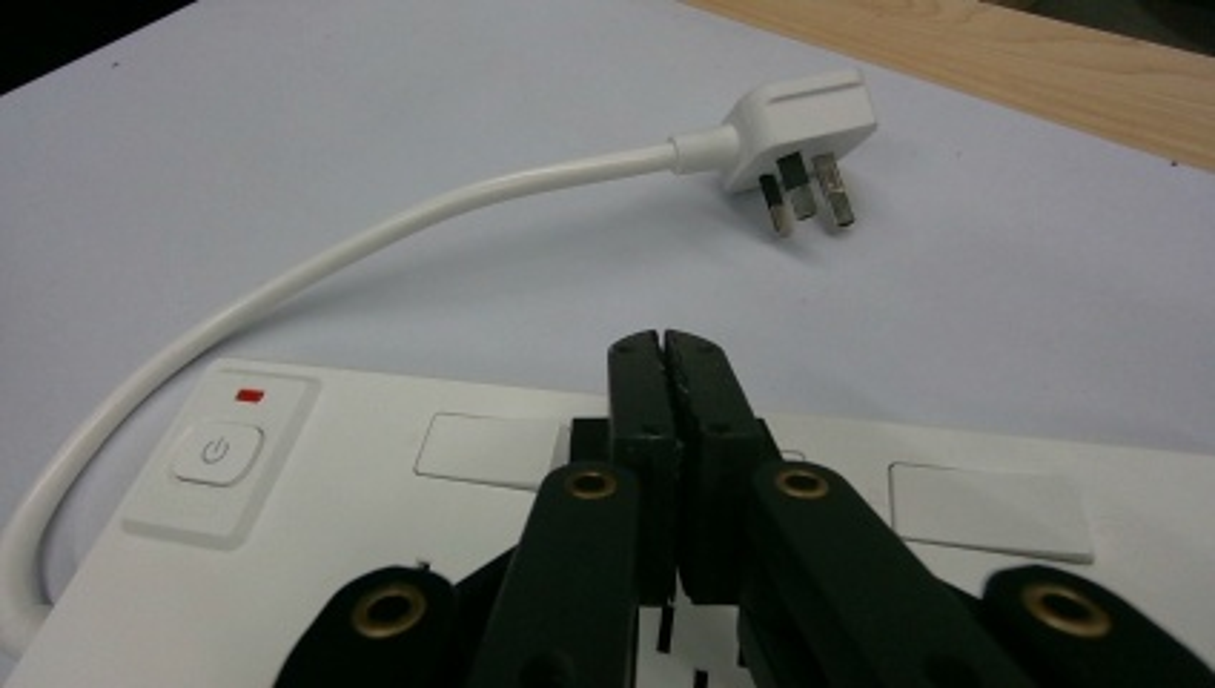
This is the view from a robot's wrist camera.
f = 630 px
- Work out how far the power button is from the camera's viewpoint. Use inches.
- 5.1 inches
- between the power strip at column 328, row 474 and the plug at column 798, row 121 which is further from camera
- The plug
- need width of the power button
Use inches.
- 0.5 inches
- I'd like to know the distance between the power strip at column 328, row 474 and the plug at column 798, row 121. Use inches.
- 5.4 inches
